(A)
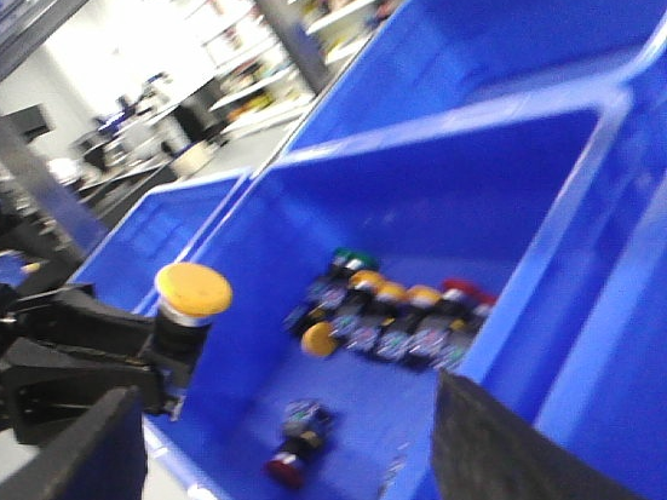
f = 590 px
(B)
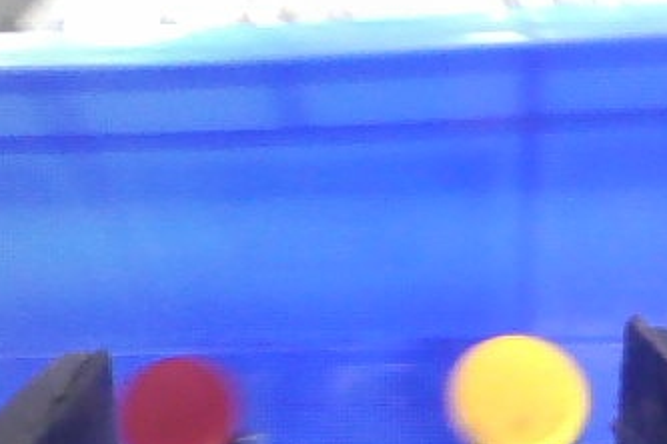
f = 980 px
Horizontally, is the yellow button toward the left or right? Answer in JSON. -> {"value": "right"}
